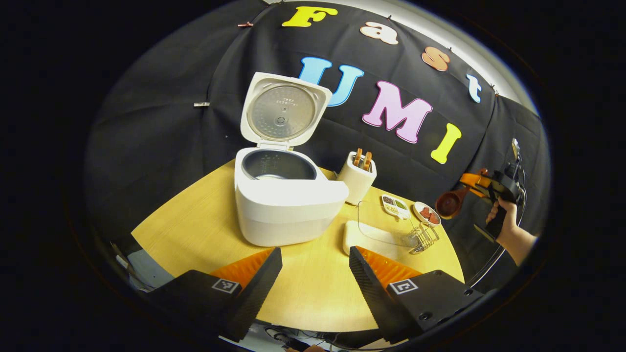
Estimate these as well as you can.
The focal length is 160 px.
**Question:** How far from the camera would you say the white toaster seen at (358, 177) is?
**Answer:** 0.540m

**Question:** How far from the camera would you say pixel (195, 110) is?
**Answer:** 0.598m

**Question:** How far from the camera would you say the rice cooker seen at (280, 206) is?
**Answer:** 0.242m

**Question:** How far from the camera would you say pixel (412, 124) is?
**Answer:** 0.670m

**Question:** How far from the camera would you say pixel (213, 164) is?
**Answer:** 0.854m

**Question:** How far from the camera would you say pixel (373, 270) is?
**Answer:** 0.094m

